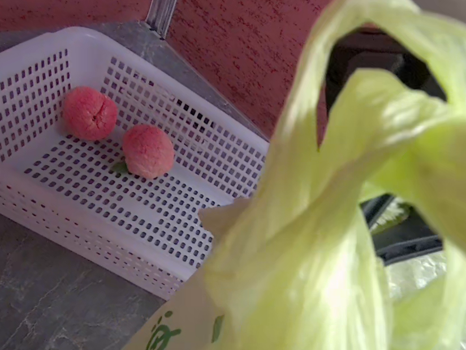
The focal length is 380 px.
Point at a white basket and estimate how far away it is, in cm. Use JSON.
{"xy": [109, 226], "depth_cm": 35.5}
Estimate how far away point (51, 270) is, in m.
0.393
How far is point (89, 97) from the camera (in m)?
0.475
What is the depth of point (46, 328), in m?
0.360
